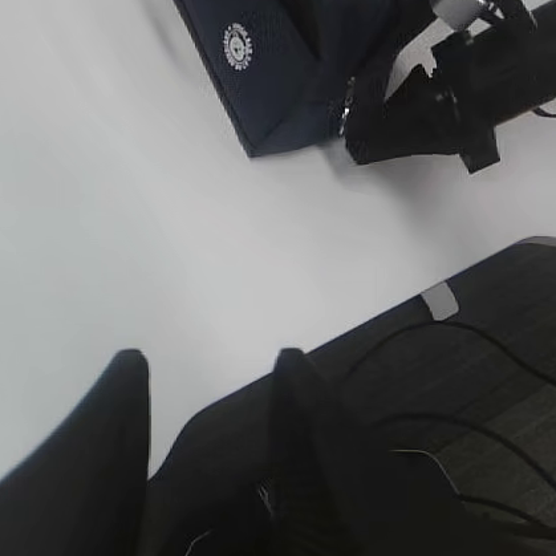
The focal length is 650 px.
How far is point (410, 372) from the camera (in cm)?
123.7
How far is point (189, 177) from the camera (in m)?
0.54
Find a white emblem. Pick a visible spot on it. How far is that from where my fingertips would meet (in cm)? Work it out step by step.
Where the fingertips would meet: at (214, 416), depth ≈ 12.0 cm
White emblem: at (238, 43), depth ≈ 49.9 cm
Forward = object depth - fingertip depth = 49.9 - 12.0 = 37.9 cm
Right of the fingertips ≈ 2.7 cm
Down from the fingertips ≈ -17.3 cm
Straight-line distance = √(forward² + right² + down²) = √(37.9² + 2.7² + (-17.3)²) = 41.7 cm
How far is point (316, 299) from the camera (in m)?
0.51
